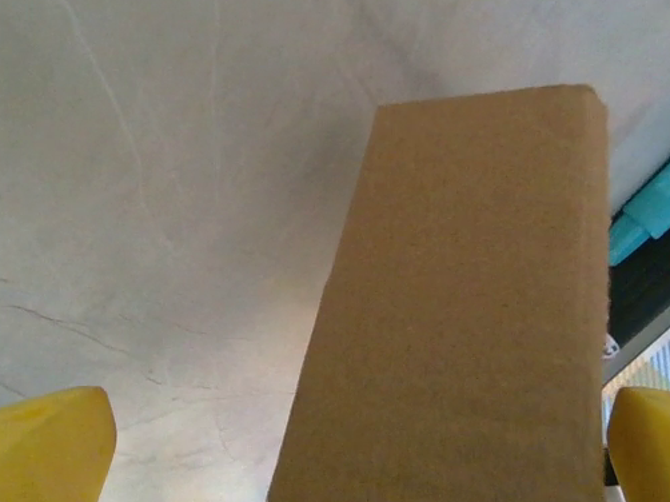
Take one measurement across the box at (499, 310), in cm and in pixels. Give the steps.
Physical span: about 4.8 cm
Endpoints: (318, 310), (606, 310)
Span in pixels = 606 - 318 = 288 px
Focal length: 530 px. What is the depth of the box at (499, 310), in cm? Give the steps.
Depth = focal length * physical span / span in pixels = 530 * 4.8 / 288 = 8.8 cm
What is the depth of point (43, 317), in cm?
12.5
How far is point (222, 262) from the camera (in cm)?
15.2
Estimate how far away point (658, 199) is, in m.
0.367
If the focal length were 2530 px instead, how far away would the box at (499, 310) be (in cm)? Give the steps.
Depth = focal length * physical span / span in pixels = 2530 * 4.8 / 288 = 42.2 cm
